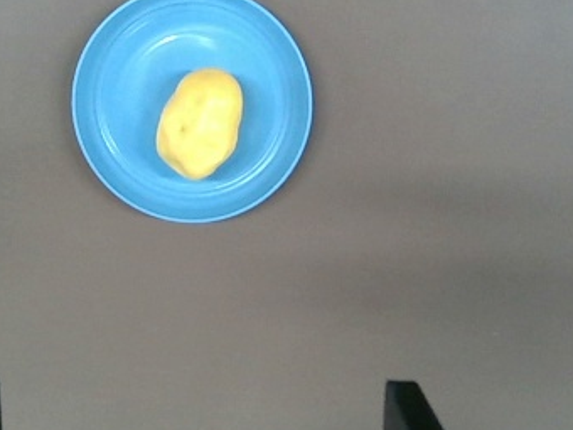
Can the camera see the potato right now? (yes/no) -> yes
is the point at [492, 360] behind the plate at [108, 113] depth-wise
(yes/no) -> yes
